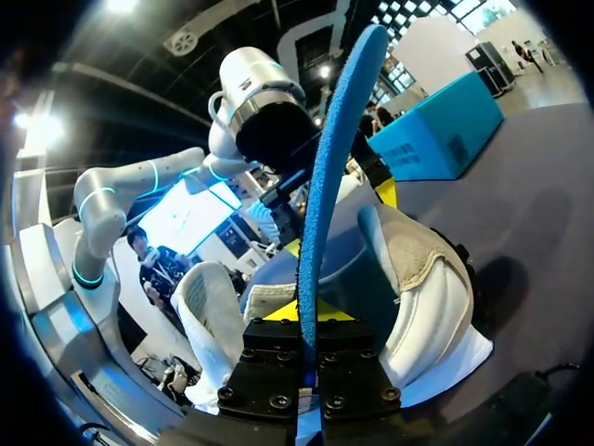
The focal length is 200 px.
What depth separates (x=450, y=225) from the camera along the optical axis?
0.204 m

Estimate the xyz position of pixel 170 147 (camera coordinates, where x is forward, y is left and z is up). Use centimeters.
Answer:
(441.4, 422.5, 245.7)

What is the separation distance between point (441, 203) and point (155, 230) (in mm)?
2210

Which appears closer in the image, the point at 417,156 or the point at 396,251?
the point at 396,251

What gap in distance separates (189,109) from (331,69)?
5.189 metres

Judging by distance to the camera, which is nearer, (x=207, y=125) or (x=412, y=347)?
(x=412, y=347)

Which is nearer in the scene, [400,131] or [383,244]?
[383,244]

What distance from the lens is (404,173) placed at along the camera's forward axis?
16.98 inches

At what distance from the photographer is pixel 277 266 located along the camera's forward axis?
0.693 metres

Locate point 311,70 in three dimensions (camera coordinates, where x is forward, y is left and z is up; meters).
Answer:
(5.234, -0.042, 5.589)

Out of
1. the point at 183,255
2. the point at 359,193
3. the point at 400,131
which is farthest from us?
the point at 183,255

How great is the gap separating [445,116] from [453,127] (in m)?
0.024

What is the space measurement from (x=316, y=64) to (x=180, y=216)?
676.8 centimetres

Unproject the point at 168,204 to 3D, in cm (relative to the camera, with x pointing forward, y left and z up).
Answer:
(158.6, 143.0, 24.0)

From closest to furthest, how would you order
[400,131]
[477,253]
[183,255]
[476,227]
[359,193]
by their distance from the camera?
[477,253] < [476,227] < [400,131] < [359,193] < [183,255]

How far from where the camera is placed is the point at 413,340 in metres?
0.070

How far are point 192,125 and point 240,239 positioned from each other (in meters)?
3.834

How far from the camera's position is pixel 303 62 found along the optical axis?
4.783 m

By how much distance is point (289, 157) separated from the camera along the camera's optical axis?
0.212 meters

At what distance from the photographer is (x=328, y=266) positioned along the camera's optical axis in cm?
39.5

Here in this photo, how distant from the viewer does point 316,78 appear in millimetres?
5656

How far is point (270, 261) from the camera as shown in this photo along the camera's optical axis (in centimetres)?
87.1

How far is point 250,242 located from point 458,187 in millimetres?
4389
